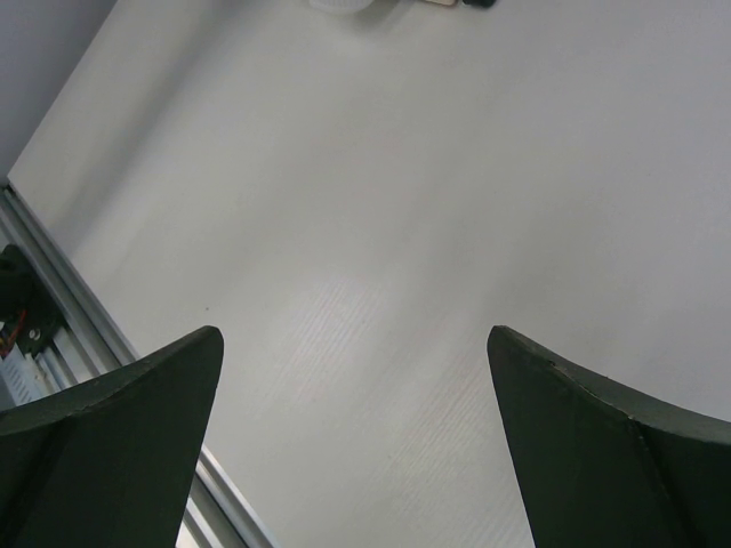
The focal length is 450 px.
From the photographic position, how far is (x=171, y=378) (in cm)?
10.9

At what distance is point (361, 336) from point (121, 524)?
27.7cm

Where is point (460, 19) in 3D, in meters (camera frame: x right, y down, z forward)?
(0.085, -0.231, 0.397)

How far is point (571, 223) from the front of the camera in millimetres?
310

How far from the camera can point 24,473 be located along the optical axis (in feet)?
0.204

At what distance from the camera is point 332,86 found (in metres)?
0.445

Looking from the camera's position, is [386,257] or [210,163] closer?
[386,257]

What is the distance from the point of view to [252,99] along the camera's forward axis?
494 millimetres

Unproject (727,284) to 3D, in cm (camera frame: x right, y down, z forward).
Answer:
(21.4, 0.4, 26.2)

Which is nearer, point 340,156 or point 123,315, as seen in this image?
point 340,156

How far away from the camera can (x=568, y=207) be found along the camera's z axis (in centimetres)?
31.4

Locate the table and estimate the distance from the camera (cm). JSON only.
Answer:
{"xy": [377, 228], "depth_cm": 37.9}

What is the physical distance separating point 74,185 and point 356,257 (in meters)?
0.477

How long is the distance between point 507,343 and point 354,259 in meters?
0.256

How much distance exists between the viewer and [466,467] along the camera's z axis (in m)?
0.300

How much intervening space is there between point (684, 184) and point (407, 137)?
20.9 centimetres

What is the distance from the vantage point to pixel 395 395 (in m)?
0.336

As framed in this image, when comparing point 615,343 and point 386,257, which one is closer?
point 615,343
